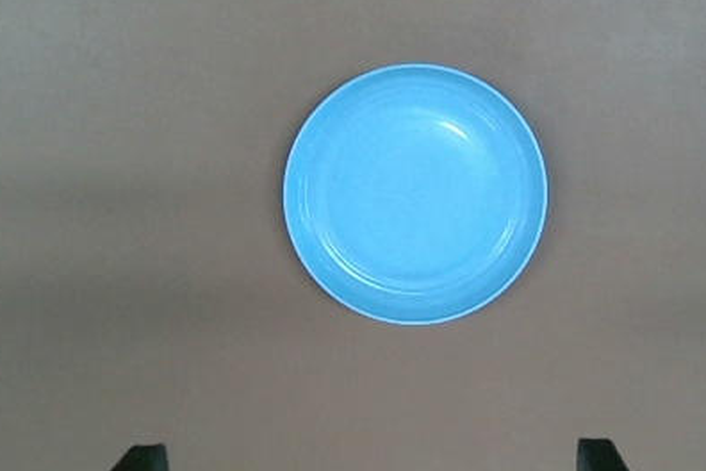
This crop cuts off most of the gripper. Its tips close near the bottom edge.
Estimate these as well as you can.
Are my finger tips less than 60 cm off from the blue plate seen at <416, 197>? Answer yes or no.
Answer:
yes
